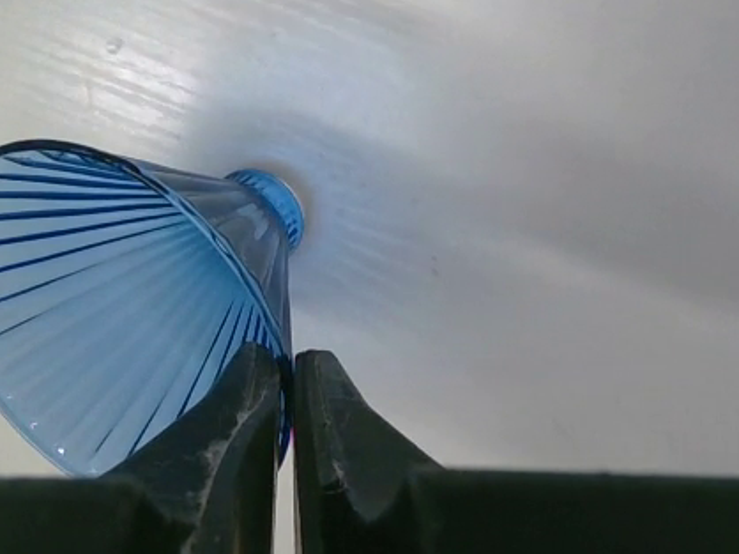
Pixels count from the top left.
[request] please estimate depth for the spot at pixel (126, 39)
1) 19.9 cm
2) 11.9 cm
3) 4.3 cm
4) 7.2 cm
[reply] 1
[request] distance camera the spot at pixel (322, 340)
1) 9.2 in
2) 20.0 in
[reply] 1
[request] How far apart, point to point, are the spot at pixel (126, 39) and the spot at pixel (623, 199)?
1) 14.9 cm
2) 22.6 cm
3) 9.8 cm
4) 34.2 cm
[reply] 1
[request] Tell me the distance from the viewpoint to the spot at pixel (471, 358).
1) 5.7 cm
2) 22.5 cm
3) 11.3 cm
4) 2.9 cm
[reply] 2
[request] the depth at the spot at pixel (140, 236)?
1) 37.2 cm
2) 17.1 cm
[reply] 2
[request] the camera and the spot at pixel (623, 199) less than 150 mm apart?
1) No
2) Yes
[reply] 1
